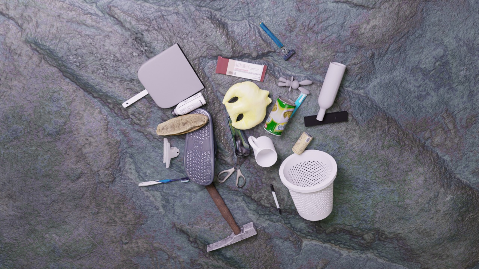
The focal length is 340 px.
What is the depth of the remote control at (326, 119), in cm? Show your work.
Edge pixels: (304, 122), (348, 115)
Real size across the view ≈ 15.5 cm
Apparent size = √((348 - 304)² + (122 - 115)²) = 45 px
Depth = focal length · real size / apparent size = 340 · 15.5 / 45 = 117.1 cm
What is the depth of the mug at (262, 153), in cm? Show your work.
Edge pixels: (258, 136), (270, 166)
Real size across the view ≈ 11.0 cm
Apparent size = √((270 - 258)² + (166 - 136)²) = 32 px
Depth = focal length · real size / apparent size = 340 · 11.0 / 32 = 116.9 cm
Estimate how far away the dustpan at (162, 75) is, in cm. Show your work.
Edge pixels: (122, 105), (191, 64)
Real size across the view ≈ 25.5 cm
Apparent size = √((191 - 122)² + (105 - 64)²) = 80 px
Depth = focal length · real size / apparent size = 340 · 25.5 / 80 = 108.4 cm
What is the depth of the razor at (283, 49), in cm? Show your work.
Edge pixels: (259, 24), (291, 56)
Real size across the view ≈ 14.0 cm
Apparent size = √((291 - 259)² + (56 - 24)²) = 45 px
Depth = focal length · real size / apparent size = 340 · 14.0 / 45 = 105.8 cm
